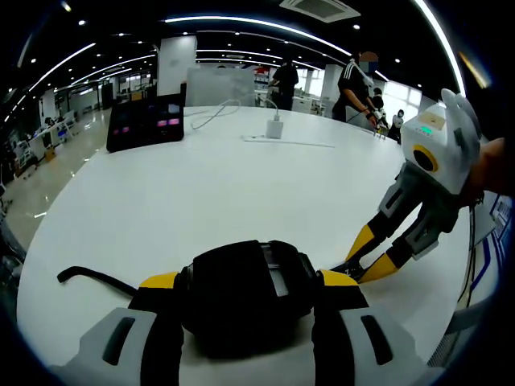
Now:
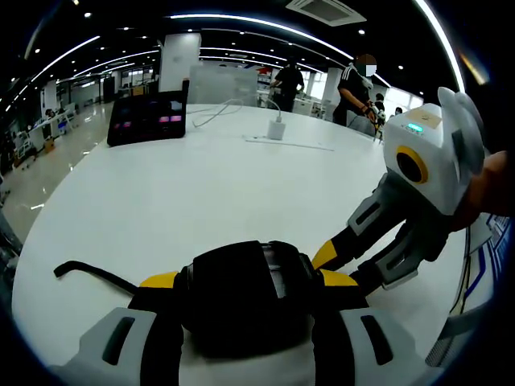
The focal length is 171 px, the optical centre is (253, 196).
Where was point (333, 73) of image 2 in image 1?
[331, 70]
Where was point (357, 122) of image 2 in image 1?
[358, 118]
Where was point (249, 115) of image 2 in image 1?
[246, 115]
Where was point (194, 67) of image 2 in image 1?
[191, 69]
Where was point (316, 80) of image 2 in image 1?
[314, 78]
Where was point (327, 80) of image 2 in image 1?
[325, 77]
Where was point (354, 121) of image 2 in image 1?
[355, 117]
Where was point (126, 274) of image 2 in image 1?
[127, 278]
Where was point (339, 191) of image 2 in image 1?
[341, 187]
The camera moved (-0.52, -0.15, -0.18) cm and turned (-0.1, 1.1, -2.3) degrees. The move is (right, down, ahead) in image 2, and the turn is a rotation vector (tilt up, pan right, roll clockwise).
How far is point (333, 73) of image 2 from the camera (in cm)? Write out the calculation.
Same point in image 1: (331, 70)
Lens distortion: too large to triangulate
Depth ≈ 430.5 cm
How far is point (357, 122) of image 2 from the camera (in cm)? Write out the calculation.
Same point in image 1: (358, 118)
Lens distortion: too large to triangulate
Depth ≈ 116.2 cm
